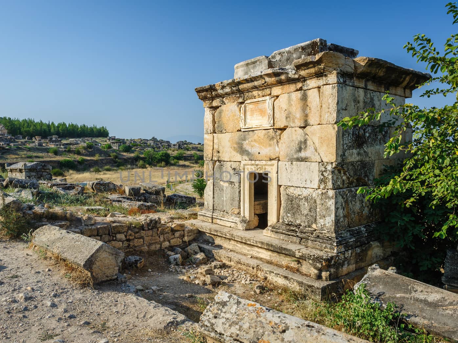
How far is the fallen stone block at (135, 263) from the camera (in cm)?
589.1
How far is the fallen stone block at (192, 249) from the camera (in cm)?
668.4
